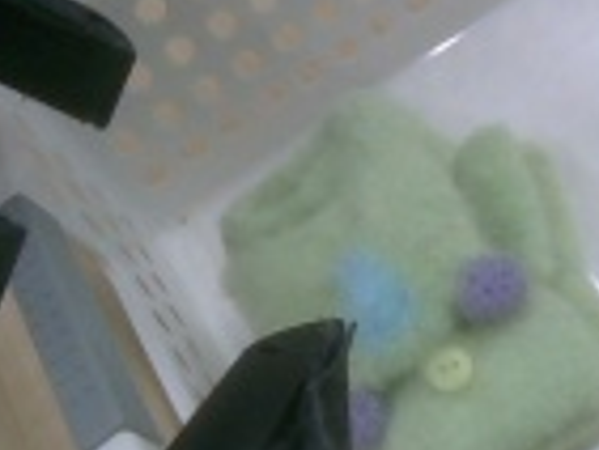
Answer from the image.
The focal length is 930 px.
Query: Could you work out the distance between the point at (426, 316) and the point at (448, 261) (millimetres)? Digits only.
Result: 14
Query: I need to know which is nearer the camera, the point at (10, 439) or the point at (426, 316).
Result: point at (426, 316)
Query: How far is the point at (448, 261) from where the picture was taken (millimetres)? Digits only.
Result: 210
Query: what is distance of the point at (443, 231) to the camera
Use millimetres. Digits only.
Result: 213
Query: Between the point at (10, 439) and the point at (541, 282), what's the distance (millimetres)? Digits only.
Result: 181
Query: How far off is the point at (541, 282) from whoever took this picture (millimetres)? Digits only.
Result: 212
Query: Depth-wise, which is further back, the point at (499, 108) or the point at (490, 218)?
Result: point at (499, 108)
